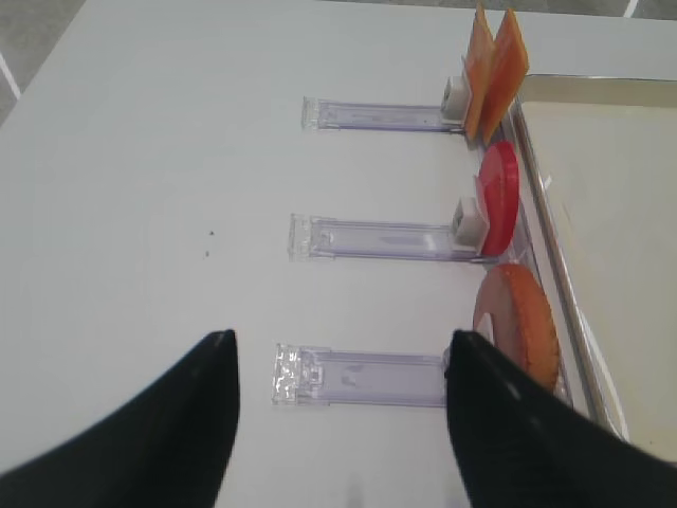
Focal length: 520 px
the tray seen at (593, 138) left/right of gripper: right
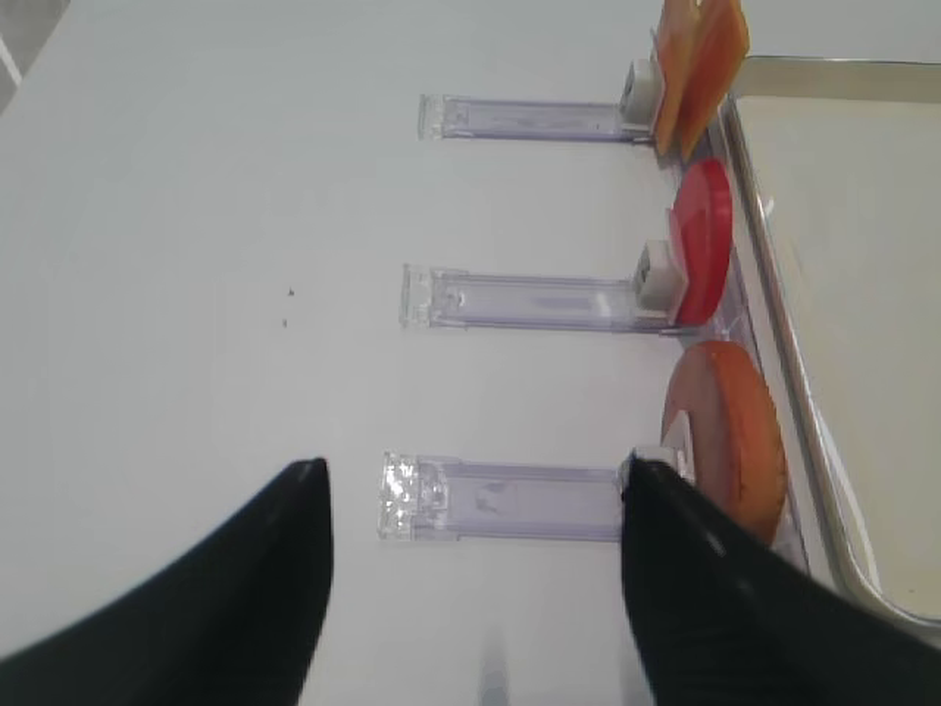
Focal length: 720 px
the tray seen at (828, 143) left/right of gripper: right
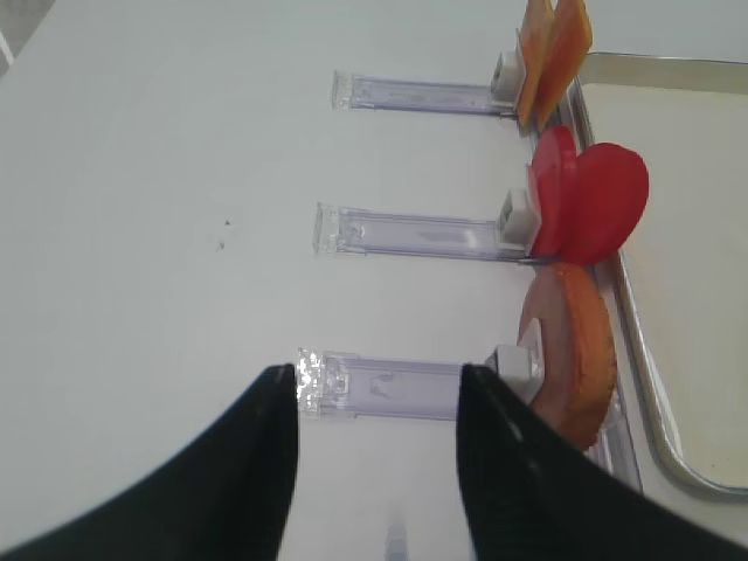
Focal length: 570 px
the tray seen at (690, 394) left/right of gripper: right
